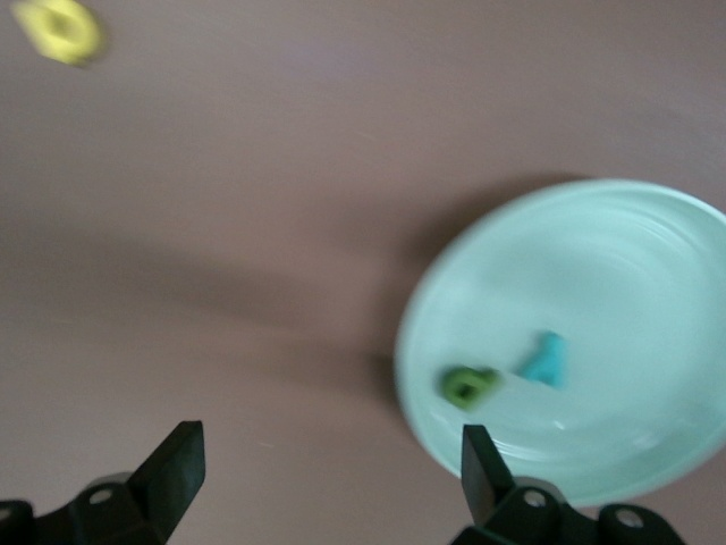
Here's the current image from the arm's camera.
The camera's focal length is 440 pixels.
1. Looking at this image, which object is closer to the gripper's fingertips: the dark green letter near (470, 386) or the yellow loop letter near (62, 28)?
The dark green letter
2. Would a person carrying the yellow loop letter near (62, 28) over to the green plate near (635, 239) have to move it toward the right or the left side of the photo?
Right
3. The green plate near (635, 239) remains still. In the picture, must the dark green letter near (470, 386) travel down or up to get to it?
Up
